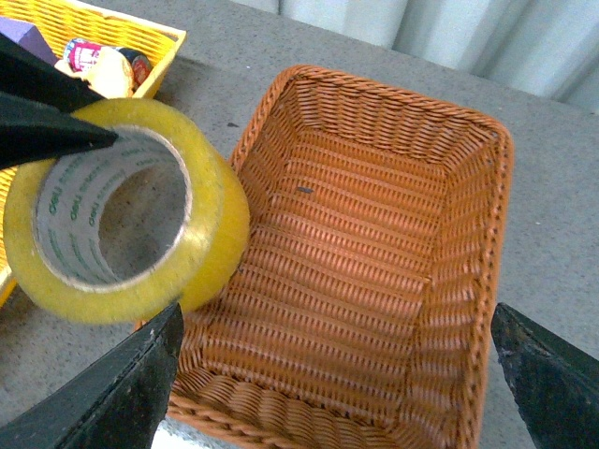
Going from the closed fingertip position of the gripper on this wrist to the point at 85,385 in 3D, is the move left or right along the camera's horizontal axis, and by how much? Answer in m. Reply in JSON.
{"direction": "left", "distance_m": 0.047}

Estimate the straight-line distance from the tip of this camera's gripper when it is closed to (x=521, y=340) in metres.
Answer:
0.047

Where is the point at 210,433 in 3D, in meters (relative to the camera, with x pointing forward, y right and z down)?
(0.231, -0.056, 0.128)

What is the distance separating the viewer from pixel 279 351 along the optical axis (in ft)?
0.999

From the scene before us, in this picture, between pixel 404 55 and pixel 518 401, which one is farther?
pixel 404 55

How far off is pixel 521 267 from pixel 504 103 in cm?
23.9

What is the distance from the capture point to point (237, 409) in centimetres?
25.5

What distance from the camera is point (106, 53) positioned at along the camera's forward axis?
0.371 m

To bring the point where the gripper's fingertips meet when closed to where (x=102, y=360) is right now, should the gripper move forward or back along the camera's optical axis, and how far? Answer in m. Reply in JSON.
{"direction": "back", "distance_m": 0.026}

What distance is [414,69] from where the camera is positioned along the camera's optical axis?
50.2 cm

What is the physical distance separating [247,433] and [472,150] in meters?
0.332

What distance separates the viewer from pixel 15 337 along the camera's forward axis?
312 mm

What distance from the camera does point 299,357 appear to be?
0.304m

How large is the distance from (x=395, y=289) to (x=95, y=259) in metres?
0.242

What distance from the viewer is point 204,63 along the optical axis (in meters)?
0.480

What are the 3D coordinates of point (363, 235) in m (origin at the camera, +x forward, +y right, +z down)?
(0.361, 0.061, 0.006)

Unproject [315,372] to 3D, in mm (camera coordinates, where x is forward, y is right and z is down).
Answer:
(300, 13, 116)

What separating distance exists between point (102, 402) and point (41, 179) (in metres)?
0.158

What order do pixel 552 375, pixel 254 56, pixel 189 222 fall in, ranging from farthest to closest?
pixel 254 56
pixel 189 222
pixel 552 375

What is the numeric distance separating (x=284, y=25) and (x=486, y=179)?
359 millimetres

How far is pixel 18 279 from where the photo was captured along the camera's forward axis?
0.169 m

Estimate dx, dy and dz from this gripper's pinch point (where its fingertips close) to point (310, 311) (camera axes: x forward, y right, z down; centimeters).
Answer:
(22.4, 0.1, 4.9)

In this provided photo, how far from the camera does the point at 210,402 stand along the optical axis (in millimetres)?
251

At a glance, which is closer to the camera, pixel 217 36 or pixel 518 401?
pixel 518 401

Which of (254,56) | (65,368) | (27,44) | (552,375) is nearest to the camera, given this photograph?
(552,375)

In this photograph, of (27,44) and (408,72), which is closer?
(27,44)

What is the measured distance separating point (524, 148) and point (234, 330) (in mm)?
399
